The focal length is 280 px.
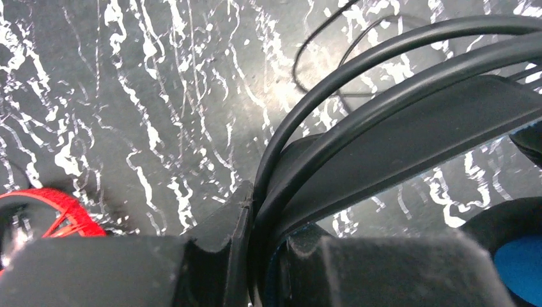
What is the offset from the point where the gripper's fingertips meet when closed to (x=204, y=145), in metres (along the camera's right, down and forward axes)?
(-0.078, -0.032, 0.209)

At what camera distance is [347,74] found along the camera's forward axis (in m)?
0.10

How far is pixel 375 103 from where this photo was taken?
78 millimetres

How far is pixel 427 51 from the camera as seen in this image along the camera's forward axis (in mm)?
331

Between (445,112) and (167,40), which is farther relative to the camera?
(167,40)

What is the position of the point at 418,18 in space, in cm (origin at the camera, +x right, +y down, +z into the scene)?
(18.2, -16.4, 32.5)

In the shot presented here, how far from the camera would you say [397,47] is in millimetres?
91

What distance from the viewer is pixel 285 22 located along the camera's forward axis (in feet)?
1.09

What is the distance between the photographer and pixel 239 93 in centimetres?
34.7

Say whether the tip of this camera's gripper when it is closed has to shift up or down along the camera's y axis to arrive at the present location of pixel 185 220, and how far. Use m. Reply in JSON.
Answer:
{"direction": "down", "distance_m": 0.070}

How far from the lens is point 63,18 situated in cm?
33.9

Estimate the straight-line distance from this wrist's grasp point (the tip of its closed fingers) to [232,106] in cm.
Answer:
21.9

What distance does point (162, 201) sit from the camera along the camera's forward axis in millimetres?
373

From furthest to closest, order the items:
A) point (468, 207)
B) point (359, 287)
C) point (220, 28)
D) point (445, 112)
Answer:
point (468, 207), point (220, 28), point (445, 112), point (359, 287)

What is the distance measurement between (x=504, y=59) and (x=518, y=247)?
0.13m

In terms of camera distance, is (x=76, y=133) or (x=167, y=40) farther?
(x=76, y=133)

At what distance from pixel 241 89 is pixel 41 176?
29.9 centimetres

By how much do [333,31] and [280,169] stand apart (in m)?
0.28

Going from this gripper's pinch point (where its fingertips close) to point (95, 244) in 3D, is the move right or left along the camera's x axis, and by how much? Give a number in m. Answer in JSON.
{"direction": "left", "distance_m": 0.018}

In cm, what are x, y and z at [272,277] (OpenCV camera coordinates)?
(0.2, 4.2, 9.7)

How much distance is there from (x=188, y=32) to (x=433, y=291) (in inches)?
14.47

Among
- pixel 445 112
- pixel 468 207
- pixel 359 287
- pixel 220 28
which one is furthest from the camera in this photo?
pixel 468 207

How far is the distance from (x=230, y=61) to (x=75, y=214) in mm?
269

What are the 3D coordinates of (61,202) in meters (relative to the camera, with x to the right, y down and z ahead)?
(-0.255, 0.058, 0.340)

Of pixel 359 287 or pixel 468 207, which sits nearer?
pixel 359 287

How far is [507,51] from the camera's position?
7.2 cm

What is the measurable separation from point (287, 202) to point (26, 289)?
0.224 feet
